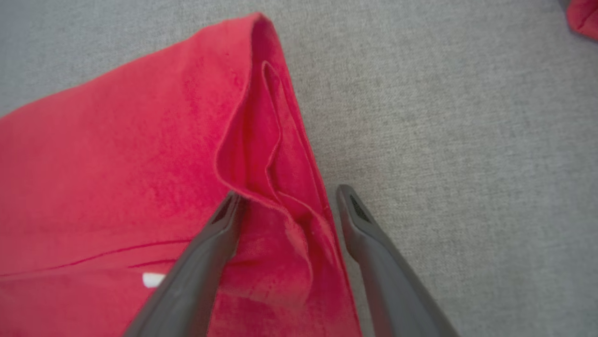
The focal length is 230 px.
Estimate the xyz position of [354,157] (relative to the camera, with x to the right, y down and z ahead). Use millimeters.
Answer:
(25, -13, 100)

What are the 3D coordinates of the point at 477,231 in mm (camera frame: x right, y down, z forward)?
(73, 18, 91)

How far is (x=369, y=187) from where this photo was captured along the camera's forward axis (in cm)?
9.8

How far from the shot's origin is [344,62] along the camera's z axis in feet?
0.345

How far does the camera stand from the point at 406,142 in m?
0.098

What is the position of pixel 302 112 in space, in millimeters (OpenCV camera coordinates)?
(2, -34, 106)

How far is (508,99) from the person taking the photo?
0.093 m

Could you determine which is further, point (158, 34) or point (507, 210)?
point (158, 34)

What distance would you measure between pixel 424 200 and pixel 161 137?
119 millimetres

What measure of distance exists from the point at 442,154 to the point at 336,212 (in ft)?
0.167

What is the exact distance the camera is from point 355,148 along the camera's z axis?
0.330 ft

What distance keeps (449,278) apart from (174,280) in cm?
10.0

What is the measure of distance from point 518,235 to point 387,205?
53 mm

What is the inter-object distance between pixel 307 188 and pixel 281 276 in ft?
0.130

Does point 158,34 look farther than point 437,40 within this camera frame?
Yes

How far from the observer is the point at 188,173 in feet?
0.340

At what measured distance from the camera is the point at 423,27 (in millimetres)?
102

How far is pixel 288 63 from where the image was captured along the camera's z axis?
109mm

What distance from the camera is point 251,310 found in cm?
10.1

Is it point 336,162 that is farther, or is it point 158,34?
point 158,34

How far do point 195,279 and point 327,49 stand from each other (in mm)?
109
